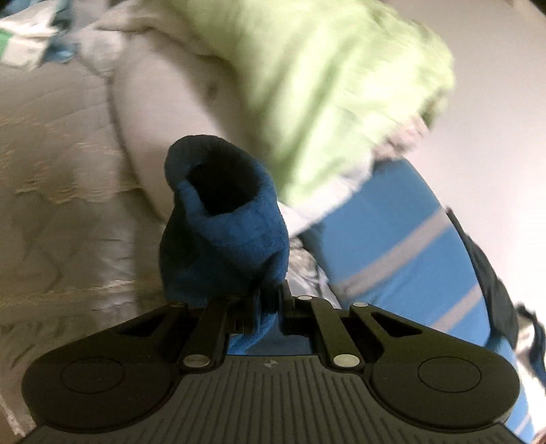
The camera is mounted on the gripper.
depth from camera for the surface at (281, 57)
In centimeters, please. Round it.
16 cm

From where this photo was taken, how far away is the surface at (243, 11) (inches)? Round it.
6 in

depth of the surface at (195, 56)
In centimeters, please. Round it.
22 cm

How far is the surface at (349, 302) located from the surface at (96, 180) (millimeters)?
498 mm

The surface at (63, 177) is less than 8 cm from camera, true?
no

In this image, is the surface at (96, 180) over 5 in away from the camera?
yes

